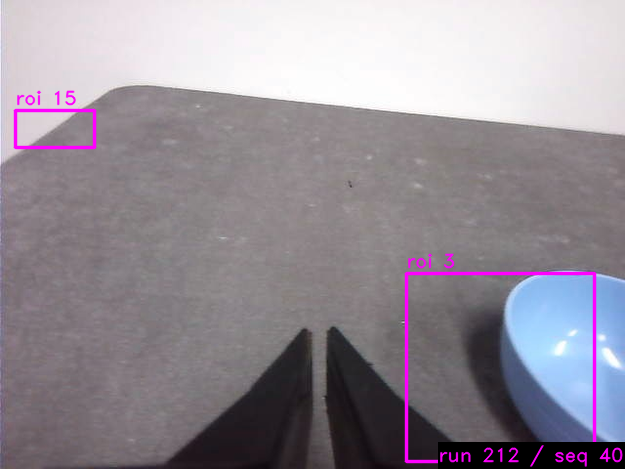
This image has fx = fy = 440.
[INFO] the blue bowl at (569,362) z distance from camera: 28 centimetres.
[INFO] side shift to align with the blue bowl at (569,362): 16 centimetres right.
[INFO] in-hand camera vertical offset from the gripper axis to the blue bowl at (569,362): 10 centimetres down.
